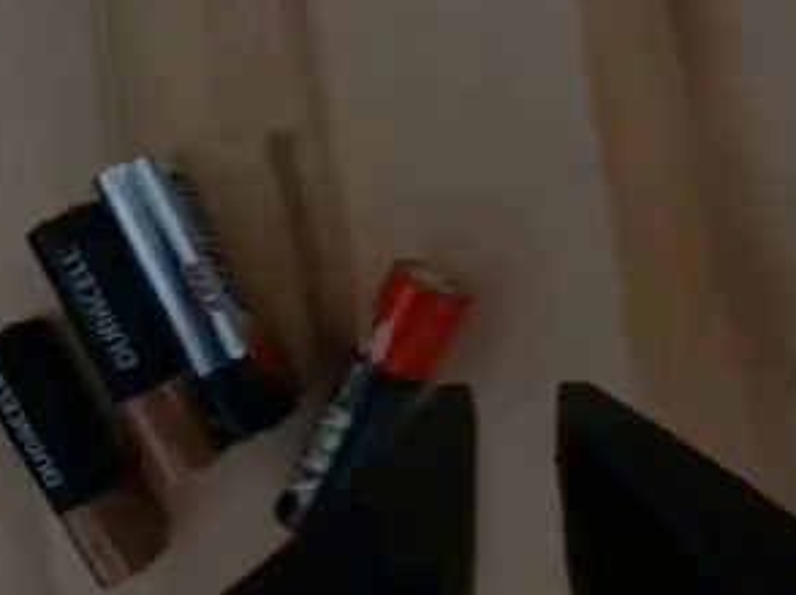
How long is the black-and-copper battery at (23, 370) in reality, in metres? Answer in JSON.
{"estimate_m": 0.048}

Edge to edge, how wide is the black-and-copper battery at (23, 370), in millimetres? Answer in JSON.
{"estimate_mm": 14}

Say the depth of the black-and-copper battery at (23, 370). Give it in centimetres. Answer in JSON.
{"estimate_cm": 14.8}

